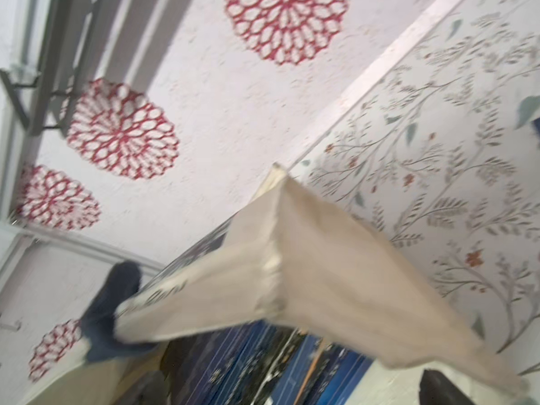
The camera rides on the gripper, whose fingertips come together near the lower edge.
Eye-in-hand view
distance from fingertips to the book at [263, 397] (centimetres):
22
